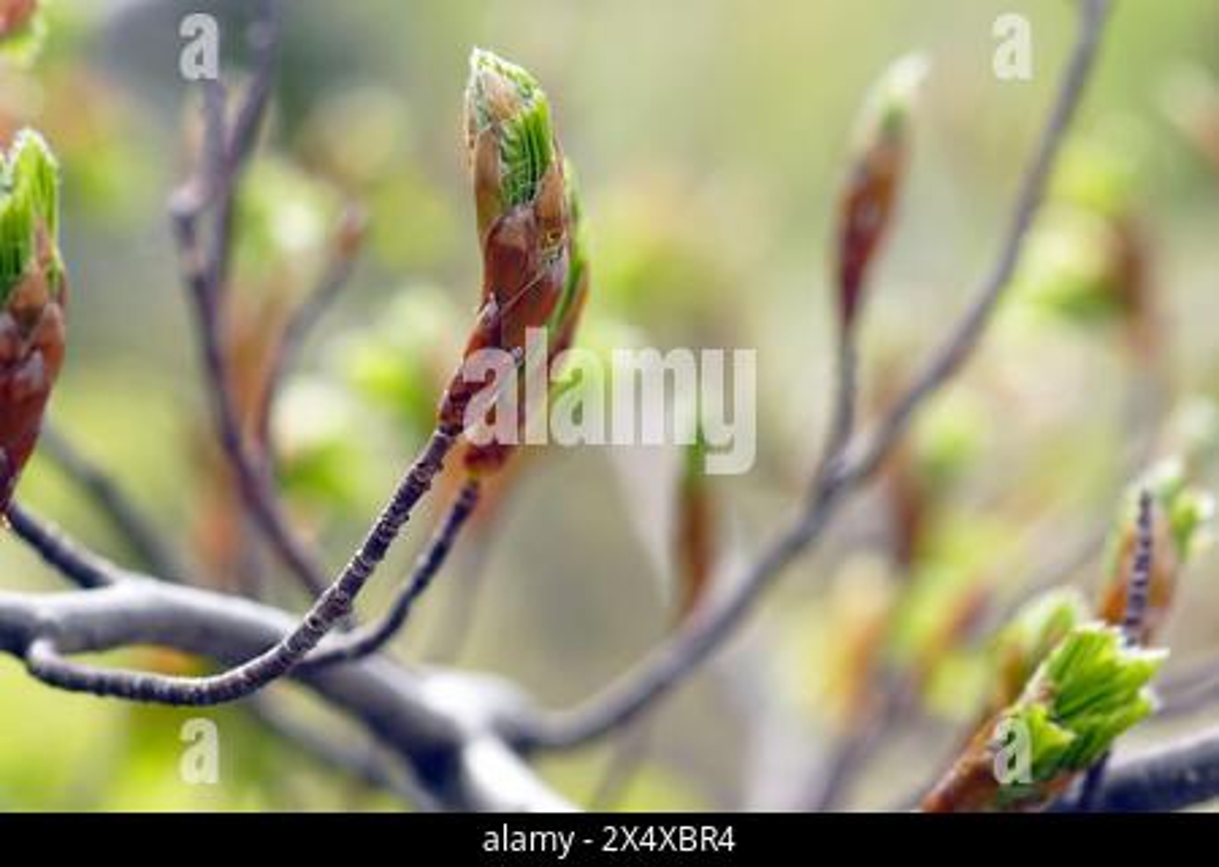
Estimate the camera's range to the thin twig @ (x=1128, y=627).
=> roughly 16.9 cm
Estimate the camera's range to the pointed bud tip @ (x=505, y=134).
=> roughly 14.3 cm
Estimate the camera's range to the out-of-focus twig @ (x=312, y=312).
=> roughly 21.6 cm
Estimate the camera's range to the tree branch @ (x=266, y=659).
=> roughly 14.8 cm
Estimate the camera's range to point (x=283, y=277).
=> roughly 26.5 cm
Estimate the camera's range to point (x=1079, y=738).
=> roughly 16.4 cm
